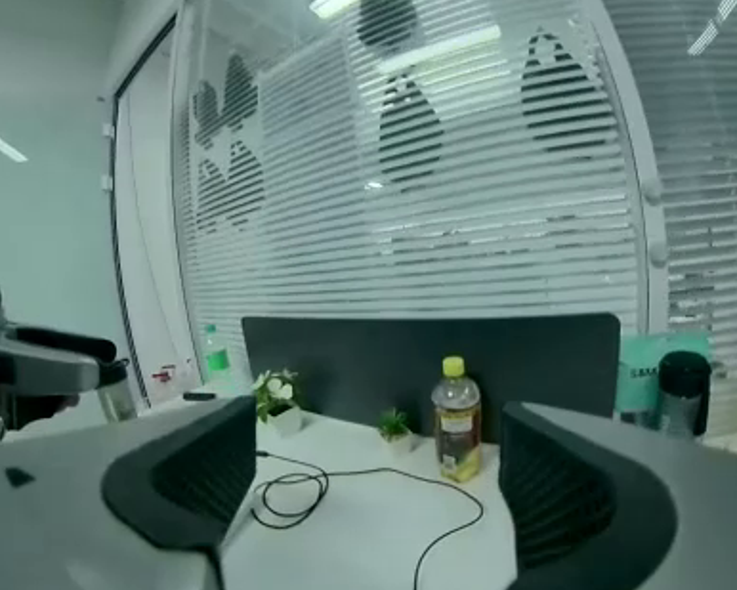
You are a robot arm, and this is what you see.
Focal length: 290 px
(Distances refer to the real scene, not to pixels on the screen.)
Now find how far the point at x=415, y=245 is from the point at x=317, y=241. 0.237 m
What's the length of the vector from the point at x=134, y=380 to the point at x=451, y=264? 1.859 m
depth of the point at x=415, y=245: 0.530 m
